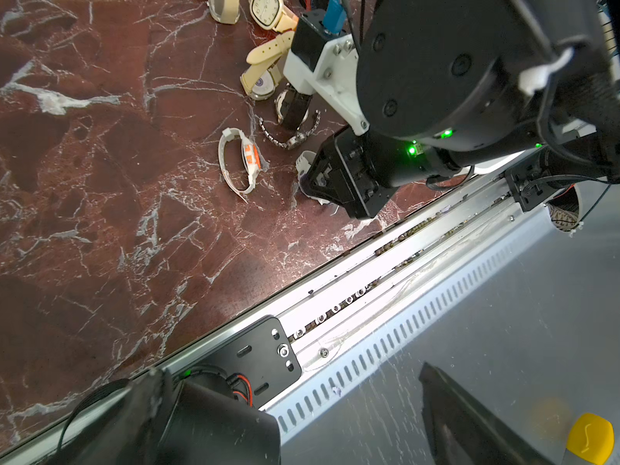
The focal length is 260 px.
Say the depth of pixel (47,45). Give it in mm. Number only. 230
Depth ordering question: pixel (340,234) in front of pixel (555,338) relative to the camera? Answer yes or no. yes
Farther one, pixel (561,318) or pixel (343,360)? pixel (561,318)
what is distance of pixel (228,349) to the camera
Give it in mm. Number only. 258
Please estimate how far pixel (47,45) lies from pixel (561,318). Give it in mm. Number only. 740
Report the point-to-point distance between pixel (555,338) and pixel (343,360). Give it in mm. Number only. 364
